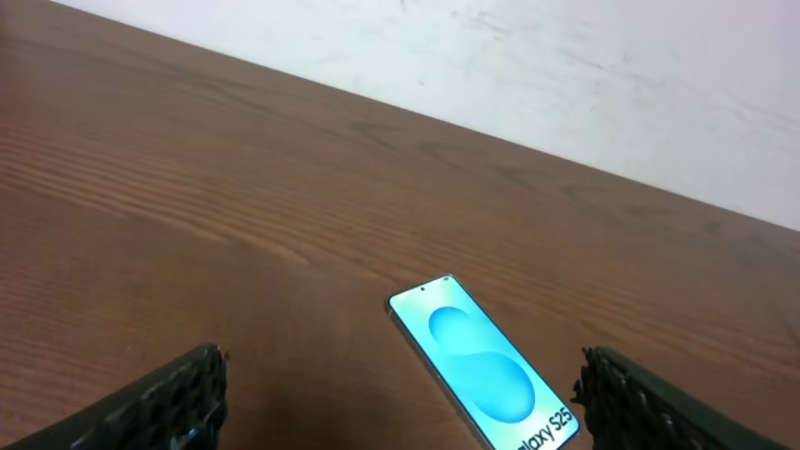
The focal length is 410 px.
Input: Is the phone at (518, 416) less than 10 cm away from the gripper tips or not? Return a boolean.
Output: false
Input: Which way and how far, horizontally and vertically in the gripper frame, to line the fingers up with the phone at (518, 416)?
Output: 7.4 cm to the right, then 15.3 cm down
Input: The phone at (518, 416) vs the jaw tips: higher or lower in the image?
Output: lower
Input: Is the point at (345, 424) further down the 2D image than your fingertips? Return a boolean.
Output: true
